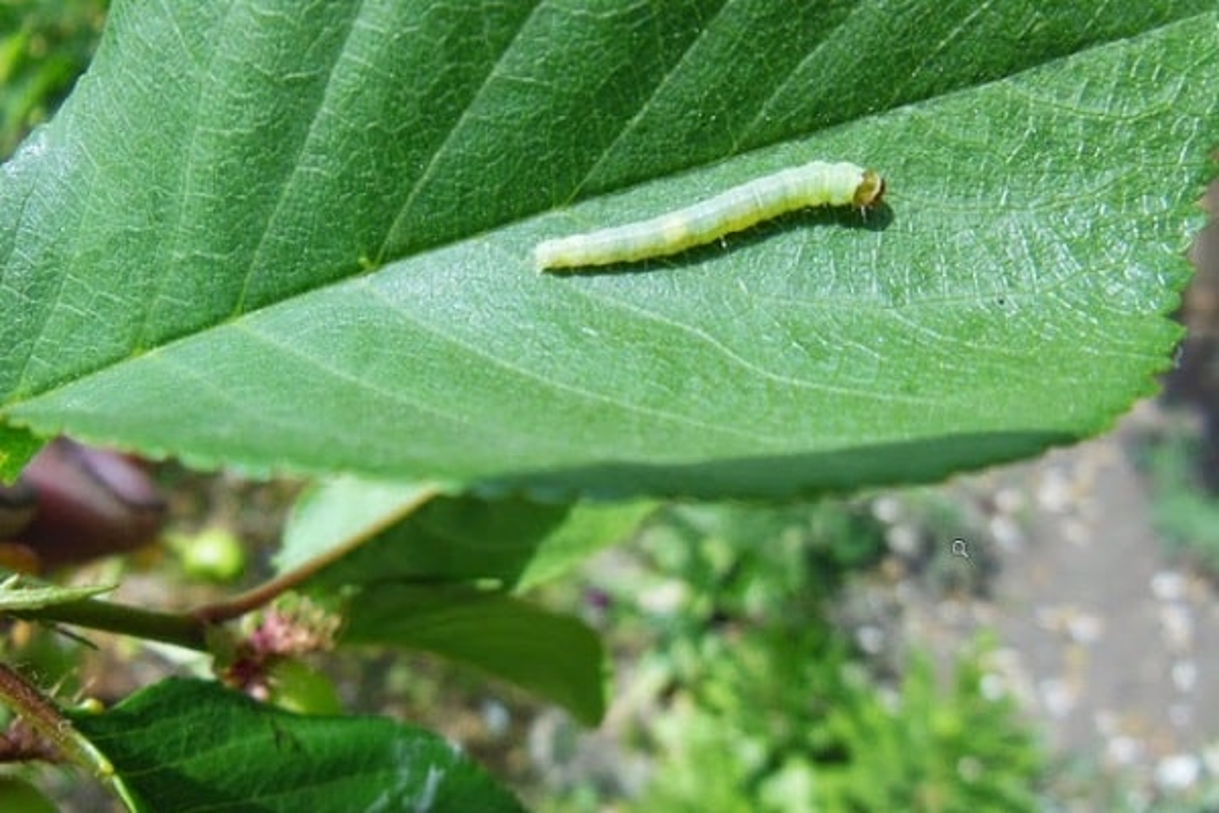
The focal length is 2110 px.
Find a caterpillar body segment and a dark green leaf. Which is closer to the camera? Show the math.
Caterpillar body segment: pixel (718, 218), depth ≈ 12.5 cm
Dark green leaf: pixel (490, 639), depth ≈ 15.6 cm
Compare the depths: 12.5 < 15.6
Closer to the camera: caterpillar body segment
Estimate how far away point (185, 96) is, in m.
0.125
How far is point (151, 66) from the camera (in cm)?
12.5
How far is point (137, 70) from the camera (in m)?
0.126
